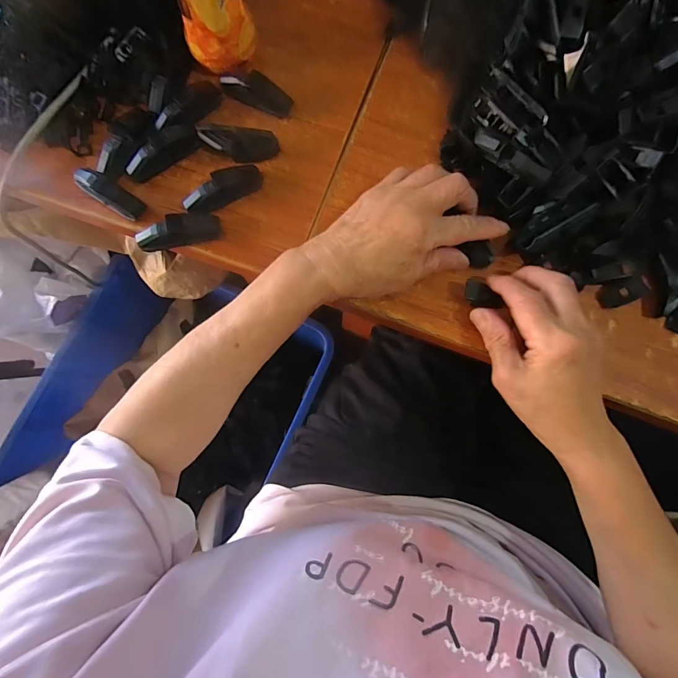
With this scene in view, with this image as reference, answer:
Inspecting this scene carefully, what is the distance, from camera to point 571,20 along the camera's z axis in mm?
318

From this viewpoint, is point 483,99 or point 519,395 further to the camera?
point 483,99

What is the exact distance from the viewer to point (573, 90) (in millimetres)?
324

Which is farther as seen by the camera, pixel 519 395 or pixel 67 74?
pixel 67 74

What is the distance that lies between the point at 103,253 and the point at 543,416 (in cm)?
70.9

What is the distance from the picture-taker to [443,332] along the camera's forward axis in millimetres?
344

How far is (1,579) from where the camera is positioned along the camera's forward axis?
199 millimetres

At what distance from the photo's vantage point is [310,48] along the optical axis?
40.5 cm

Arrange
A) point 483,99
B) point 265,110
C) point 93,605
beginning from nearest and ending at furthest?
point 93,605
point 483,99
point 265,110

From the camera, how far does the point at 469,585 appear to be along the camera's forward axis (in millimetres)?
261

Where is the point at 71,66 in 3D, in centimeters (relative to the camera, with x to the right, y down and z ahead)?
(-26.3, -26.8, 38.8)

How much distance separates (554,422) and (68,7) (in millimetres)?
561

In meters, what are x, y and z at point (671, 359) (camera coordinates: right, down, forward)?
(0.288, 0.018, 0.341)

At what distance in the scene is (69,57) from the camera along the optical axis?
38.5 cm

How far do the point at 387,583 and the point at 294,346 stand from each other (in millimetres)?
655

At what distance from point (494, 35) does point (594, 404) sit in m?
0.324

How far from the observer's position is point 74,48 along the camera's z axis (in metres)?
0.385

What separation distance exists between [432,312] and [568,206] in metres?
0.144

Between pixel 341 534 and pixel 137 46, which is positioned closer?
pixel 341 534

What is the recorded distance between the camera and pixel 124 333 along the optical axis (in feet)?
2.624

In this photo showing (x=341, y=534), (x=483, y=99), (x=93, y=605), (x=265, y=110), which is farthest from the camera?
(x=265, y=110)

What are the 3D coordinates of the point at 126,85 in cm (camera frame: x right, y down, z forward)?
(-21.0, -25.0, 38.9)

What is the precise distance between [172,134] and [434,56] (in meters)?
0.263
